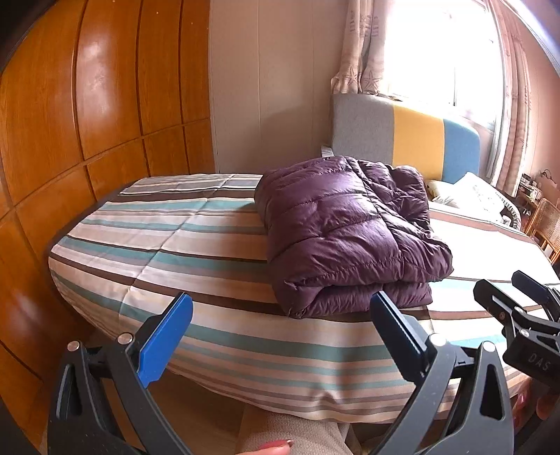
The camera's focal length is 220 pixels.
Find the distance between pixel 274,404 and the camera. Report lengths in centimetres. Digits only.
Answer:
17.0
Distance from camera to pixel 318,84: does it exceed 300 cm?
Answer:
no
Length of the straight line joining the striped bed at 182,245 and pixel 389,122 in centimetres? Digits only.
Answer:
125.1
If you measured straight from pixel 228,50 to pixel 139,226 with a ruler, what would you get in centimetres? Digits only.
Answer:
153.7
At what distance from the camera does the striped bed at 182,245 appear in centimetres? Digits only.
Answer:
37.0
Find the depth of pixel 235,339. Report lengths in centimetres. Digits only.
Answer:
21.9
How far into the scene is pixel 256,89, counting from the camera in centimetres? Digits only.
Answer:
132.1
Pixel 389,122: less than 160 cm from camera?
Answer:
yes
